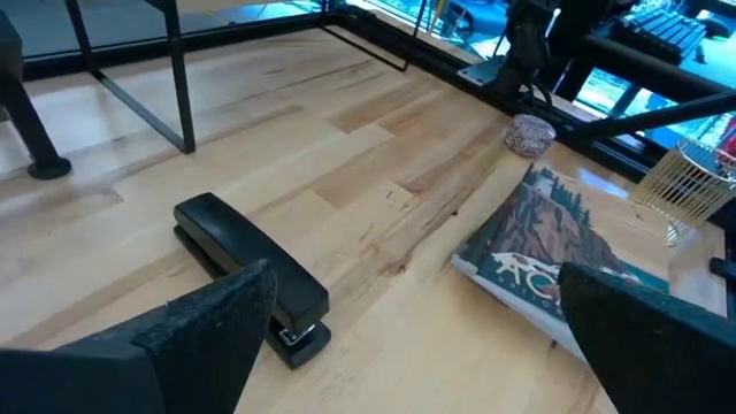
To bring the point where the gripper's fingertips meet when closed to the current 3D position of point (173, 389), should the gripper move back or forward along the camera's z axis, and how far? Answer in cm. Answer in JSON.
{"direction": "back", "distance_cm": 4.5}

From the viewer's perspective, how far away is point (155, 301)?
0.268 meters

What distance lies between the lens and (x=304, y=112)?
484mm

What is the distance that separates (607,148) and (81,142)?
2.212 ft

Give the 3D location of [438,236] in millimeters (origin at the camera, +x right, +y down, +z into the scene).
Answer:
(68, 26, 377)

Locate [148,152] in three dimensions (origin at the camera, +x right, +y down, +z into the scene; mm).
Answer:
(-225, -59, 373)

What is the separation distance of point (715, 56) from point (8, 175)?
127.7cm

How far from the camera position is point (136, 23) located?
1.731 ft

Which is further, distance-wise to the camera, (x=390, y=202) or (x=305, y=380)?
(x=390, y=202)

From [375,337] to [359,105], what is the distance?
1.138 feet

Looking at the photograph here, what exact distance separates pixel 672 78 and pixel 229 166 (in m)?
0.895

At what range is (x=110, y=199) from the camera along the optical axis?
0.322 metres

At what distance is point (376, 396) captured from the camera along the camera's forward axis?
255 mm

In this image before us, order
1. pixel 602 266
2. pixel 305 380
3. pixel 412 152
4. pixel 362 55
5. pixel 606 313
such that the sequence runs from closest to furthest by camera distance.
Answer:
pixel 606 313 → pixel 305 380 → pixel 602 266 → pixel 412 152 → pixel 362 55

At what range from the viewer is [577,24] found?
86.1 cm

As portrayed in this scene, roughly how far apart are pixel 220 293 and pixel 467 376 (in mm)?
249

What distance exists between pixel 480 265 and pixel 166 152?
12.82 inches

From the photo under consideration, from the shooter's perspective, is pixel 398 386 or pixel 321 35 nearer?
pixel 398 386

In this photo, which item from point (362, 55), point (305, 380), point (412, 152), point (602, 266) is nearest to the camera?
point (305, 380)

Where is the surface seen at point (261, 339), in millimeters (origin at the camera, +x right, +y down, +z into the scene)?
(-29, 34, 98)

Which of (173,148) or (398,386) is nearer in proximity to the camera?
(398,386)

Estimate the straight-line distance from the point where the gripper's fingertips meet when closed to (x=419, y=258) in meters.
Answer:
0.245

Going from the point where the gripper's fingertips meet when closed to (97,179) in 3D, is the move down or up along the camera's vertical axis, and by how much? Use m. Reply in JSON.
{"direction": "up", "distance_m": 0.047}

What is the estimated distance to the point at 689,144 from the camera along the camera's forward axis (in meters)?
0.460

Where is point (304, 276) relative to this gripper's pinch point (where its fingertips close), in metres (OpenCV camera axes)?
(-0.054, 0.024, 0.137)

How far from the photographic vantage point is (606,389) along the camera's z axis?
3.14 inches

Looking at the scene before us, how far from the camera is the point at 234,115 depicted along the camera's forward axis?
0.447 metres
